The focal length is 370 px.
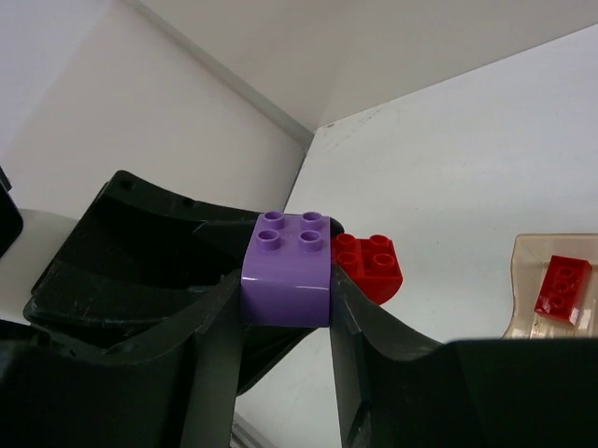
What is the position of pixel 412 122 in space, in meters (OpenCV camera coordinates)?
(0.209, -0.195, 0.689)

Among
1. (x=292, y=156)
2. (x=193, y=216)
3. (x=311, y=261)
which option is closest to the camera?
(x=311, y=261)

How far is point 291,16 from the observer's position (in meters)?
0.66

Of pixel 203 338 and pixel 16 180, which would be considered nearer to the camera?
pixel 203 338

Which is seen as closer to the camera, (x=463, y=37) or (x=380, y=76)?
(x=463, y=37)

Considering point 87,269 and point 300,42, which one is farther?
point 300,42

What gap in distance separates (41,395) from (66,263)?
131 mm

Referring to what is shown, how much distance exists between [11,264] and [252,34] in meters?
0.69

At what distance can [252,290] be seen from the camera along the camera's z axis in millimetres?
128

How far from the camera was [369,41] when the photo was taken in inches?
25.61

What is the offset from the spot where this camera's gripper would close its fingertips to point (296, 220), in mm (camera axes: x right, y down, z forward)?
(3, -22, 15)

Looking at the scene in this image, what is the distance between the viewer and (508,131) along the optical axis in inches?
20.52

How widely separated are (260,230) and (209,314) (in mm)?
63

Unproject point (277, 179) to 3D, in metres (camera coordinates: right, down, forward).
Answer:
(-0.066, -0.130, 1.021)

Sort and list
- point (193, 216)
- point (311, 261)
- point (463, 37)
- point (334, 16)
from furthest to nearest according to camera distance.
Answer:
point (334, 16), point (463, 37), point (193, 216), point (311, 261)

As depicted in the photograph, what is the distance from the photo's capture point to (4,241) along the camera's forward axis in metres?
0.16

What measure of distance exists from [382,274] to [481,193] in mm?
421

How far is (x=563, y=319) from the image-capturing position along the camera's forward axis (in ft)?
1.15

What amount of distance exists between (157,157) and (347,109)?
44.2 centimetres

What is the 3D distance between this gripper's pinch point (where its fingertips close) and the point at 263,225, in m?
0.02

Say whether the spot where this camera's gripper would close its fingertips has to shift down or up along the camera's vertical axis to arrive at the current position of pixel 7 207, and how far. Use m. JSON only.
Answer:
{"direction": "up", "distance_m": 0.028}

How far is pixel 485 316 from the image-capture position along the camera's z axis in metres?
0.43

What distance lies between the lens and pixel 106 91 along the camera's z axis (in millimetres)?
755

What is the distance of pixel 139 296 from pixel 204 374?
0.270ft

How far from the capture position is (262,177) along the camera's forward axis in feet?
3.25

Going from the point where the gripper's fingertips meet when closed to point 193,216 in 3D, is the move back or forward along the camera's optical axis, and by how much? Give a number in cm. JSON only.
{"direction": "forward", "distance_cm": 3.9}

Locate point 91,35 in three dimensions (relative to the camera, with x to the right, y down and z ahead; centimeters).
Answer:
(-42.5, -38.7, 74.0)
